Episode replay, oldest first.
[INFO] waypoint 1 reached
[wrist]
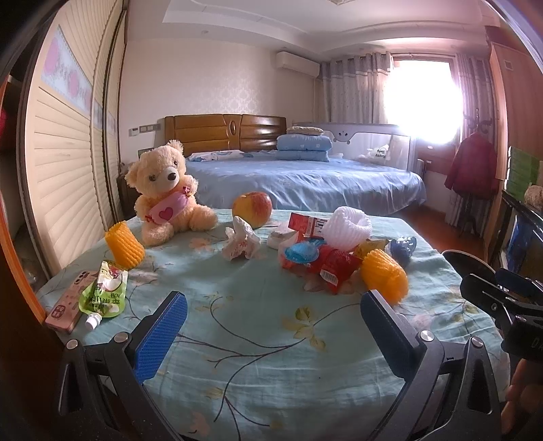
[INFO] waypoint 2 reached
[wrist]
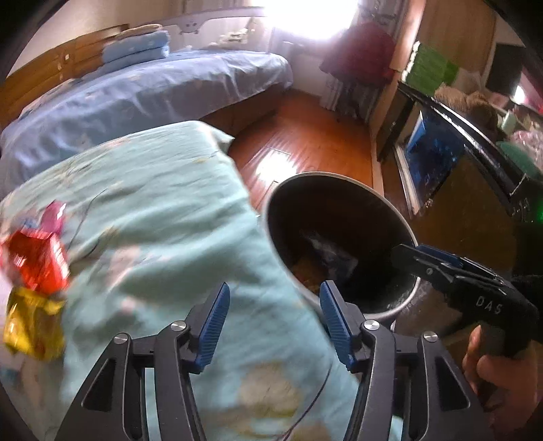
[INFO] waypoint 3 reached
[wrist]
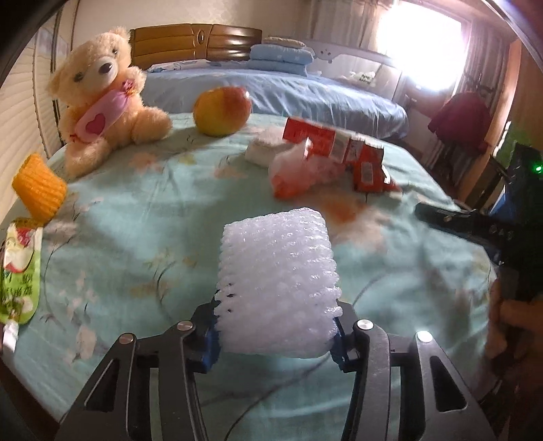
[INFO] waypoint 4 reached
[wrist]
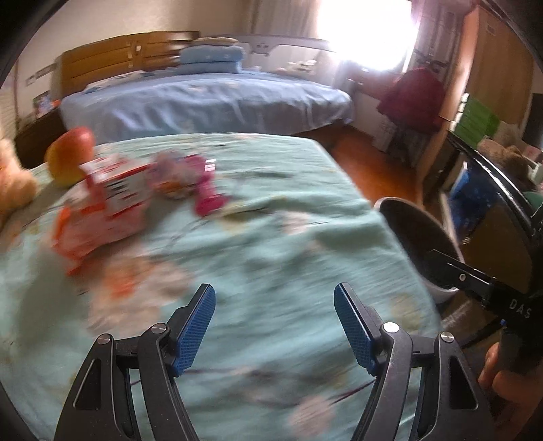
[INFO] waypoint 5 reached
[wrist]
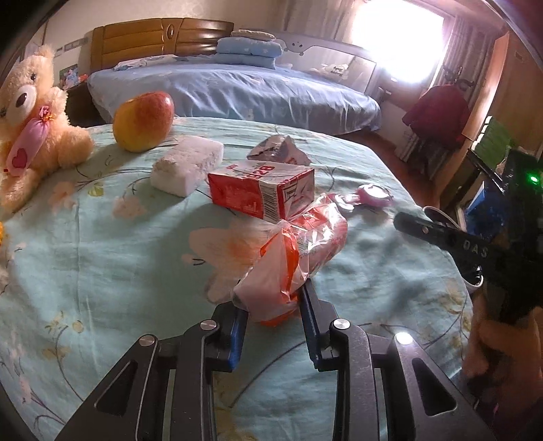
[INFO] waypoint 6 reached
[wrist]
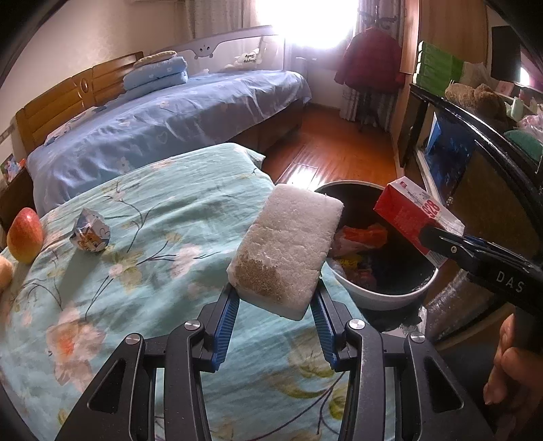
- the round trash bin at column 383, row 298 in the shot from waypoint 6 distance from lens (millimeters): 172
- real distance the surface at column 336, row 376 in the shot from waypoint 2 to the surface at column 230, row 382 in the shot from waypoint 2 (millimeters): 66
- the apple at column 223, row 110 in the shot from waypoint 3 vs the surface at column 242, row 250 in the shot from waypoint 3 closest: surface at column 242, row 250 in the shot from waypoint 3
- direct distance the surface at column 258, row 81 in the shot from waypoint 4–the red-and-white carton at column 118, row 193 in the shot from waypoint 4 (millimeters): 775
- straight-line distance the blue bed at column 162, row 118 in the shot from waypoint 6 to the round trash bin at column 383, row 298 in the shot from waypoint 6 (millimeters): 655
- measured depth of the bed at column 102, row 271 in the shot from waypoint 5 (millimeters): 117
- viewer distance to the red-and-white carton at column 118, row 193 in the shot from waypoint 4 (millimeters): 126
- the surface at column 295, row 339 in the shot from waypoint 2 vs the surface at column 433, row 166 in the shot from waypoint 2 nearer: surface at column 295, row 339 in the shot from waypoint 2
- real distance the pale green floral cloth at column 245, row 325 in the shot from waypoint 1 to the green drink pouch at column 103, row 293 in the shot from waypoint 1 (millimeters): 226
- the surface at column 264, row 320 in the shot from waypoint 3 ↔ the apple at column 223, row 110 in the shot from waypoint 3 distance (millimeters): 284
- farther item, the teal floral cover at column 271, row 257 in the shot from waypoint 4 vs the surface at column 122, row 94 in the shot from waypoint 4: surface at column 122, row 94 in the shot from waypoint 4
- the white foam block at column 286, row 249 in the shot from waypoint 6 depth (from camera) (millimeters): 109
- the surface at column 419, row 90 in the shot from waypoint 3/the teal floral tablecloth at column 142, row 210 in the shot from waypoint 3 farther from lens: surface at column 419, row 90 in the shot from waypoint 3
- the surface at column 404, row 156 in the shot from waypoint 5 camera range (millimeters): 1898
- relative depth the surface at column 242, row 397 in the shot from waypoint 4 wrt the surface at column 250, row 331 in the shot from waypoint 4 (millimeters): -33
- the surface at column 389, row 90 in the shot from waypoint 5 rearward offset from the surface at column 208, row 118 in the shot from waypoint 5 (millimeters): 1426
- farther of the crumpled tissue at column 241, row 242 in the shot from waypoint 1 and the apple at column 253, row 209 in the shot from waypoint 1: apple
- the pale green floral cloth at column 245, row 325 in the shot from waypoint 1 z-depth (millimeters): 238
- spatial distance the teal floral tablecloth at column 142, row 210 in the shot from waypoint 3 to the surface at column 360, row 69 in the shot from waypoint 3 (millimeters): 2192
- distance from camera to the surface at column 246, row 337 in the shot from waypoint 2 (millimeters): 117
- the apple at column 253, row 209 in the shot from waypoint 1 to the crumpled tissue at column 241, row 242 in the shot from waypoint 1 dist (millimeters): 106
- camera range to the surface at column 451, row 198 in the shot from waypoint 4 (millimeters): 743
